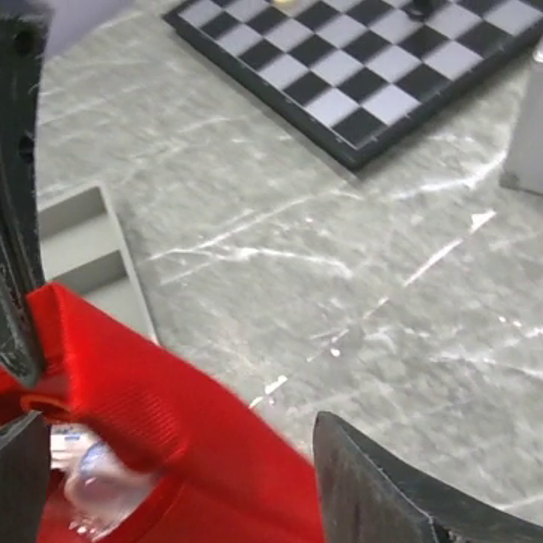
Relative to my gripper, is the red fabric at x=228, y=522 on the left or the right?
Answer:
That's right.
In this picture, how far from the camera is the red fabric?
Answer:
It's roughly 6.1 in from the lens.
